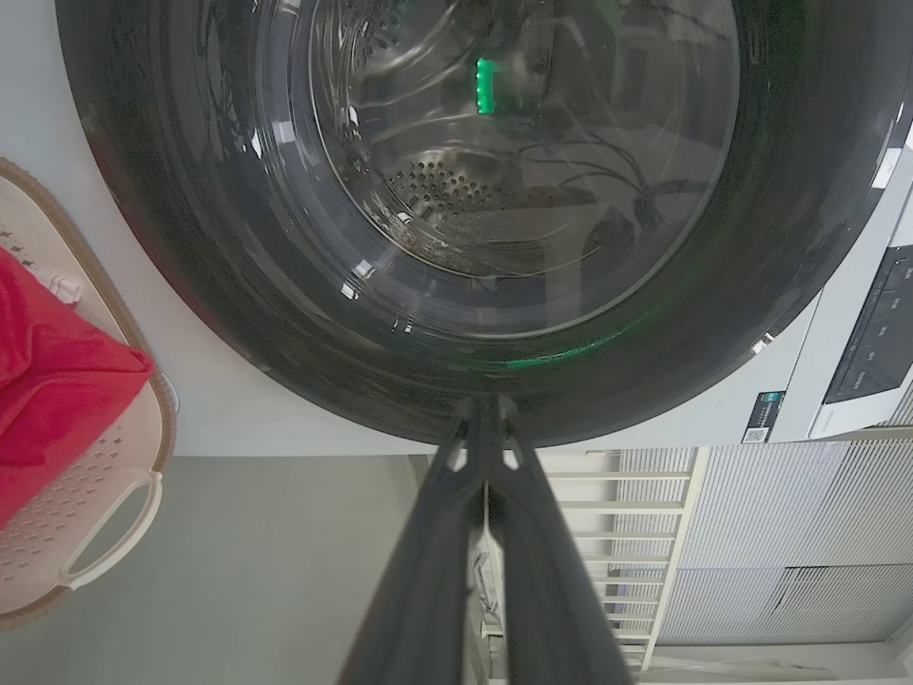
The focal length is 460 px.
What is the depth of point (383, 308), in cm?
38.9
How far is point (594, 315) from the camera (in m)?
0.386
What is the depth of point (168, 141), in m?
0.291
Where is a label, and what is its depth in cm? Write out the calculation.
Position in the image: (769, 401)
Endpoints: (754, 443), (772, 391)
Apparent size = sqrt((772 - 754)**2 + (443 - 391)**2) = 55 px
True size ~ 5.7 cm
Distance from the camera = focal length * true size / apparent size = 460 * 5.7 / 55 = 47.7 cm
